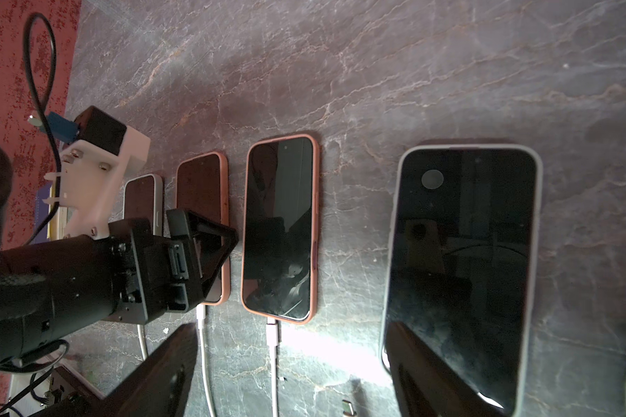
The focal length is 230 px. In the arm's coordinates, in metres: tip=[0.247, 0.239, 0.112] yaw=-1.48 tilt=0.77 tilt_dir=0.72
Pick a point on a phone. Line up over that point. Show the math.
Phone: at (279, 264)
Where the gripper would land: (354, 291)
Error right in the image ≈ -0.064 m
Error up in the image ≈ 0.017 m
Image right, in the arm's axes = (cos(yaw), sin(yaw)) = (cos(-1.48), sin(-1.48)) = (0.091, -0.996)
Image up, in the arm's axes = (-sin(yaw), cos(yaw)) = (0.996, 0.091)
Move = error right × image right + error up × image up = -0.064 × (0.091, -0.996) + 0.017 × (0.996, 0.091) = (0.011, 0.065) m
New position = tip + move = (0.247, 0.239) + (0.011, 0.065) = (0.258, 0.304) m
Length of the move = √(0.011² + 0.065²) = 0.066 m
Lined up to begin with (within 0.02 m)? 0.066 ≥ 0.02, so no
